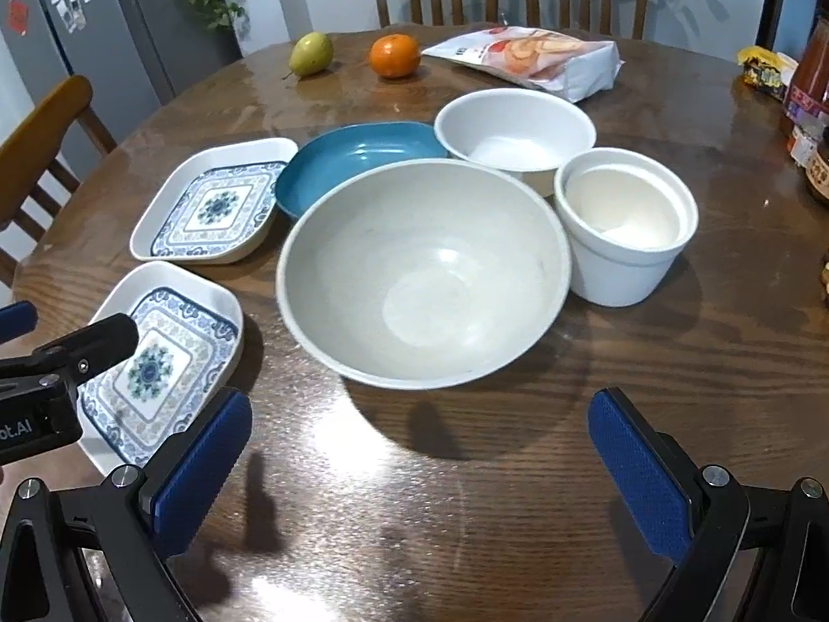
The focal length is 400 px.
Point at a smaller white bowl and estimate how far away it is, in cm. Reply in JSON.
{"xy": [524, 134], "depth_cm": 30.9}
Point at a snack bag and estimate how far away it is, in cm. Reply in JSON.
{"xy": [567, 66], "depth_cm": 32.3}
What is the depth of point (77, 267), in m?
0.30
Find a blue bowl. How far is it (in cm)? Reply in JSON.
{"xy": [339, 155], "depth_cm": 33.2}
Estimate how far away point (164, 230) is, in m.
0.31
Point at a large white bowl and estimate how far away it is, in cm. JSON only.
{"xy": [426, 272], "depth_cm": 23.9}
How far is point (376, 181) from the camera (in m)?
0.22
